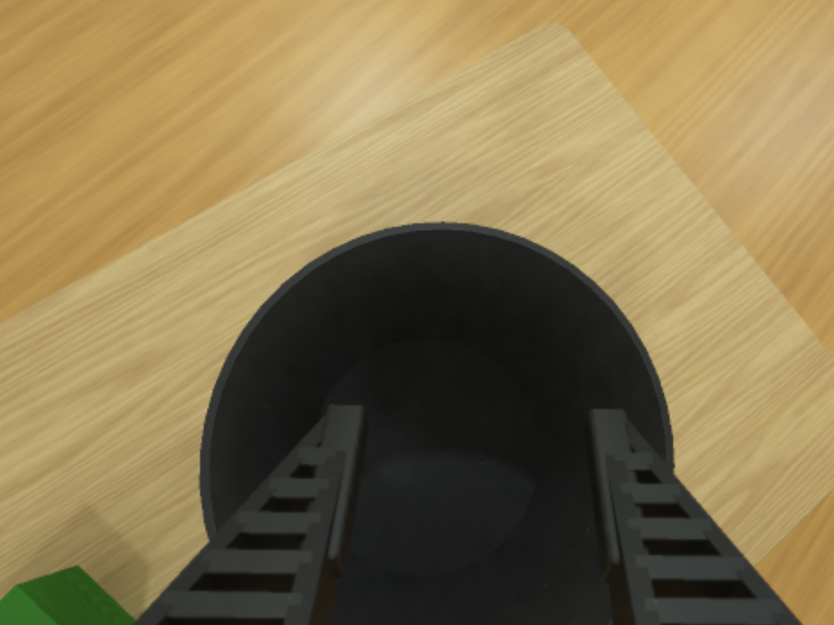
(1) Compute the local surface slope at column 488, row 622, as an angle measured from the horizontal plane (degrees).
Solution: 78°
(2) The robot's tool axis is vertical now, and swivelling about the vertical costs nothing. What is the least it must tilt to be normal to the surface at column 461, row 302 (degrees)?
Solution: 74°
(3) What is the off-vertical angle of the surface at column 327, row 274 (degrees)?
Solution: 1°
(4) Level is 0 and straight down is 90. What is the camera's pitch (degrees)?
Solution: 77°
